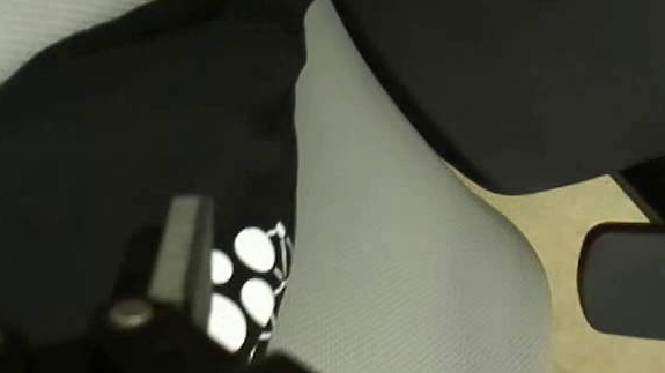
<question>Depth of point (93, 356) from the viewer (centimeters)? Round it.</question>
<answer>11 centimeters</answer>
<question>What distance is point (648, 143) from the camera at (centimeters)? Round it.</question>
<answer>83 centimeters</answer>
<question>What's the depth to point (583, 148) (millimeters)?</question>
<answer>837 millimeters</answer>
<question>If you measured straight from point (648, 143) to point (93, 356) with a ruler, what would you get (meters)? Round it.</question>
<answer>0.80 meters</answer>
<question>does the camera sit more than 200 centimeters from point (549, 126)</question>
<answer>nope</answer>
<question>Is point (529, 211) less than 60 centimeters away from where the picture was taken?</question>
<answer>nope</answer>
